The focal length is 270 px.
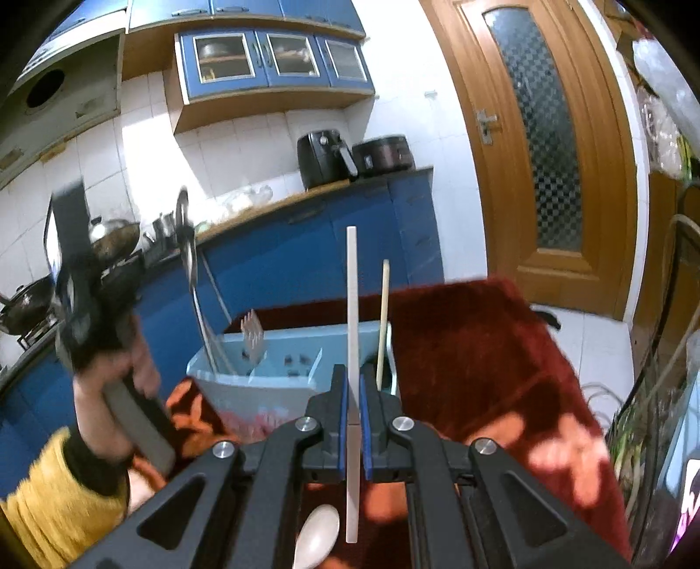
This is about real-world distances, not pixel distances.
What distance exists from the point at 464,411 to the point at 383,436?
0.205m

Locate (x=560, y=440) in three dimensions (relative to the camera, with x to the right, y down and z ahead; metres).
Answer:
(0.183, 0.119, 0.158)

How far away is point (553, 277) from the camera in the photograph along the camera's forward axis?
1.078m

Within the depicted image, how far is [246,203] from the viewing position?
905mm

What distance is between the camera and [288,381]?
0.593ft

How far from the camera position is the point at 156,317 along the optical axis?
1.904 feet

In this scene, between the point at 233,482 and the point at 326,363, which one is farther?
the point at 326,363

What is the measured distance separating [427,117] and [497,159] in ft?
1.455

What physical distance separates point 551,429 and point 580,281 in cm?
126.0

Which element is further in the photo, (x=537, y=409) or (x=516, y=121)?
(x=516, y=121)

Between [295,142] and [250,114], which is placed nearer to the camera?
[250,114]

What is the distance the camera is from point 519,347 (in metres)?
0.265

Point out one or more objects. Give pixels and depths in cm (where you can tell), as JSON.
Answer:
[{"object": "organizer box", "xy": [280, 372]}, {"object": "white chopstick", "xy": [352, 307]}, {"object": "white spoon", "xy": [317, 541]}, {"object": "fork", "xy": [253, 335], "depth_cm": 22.0}, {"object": "red blanket", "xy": [473, 350], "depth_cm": 29.6}, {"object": "wooden chopstick", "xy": [383, 320], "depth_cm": 21.0}]

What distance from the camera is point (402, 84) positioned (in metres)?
1.103

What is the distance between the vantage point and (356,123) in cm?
144.0

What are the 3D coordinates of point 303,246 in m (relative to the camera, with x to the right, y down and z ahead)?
(-0.160, -0.195, 0.882)

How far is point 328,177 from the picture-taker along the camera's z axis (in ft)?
3.670

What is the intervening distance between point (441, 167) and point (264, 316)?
125.2 cm
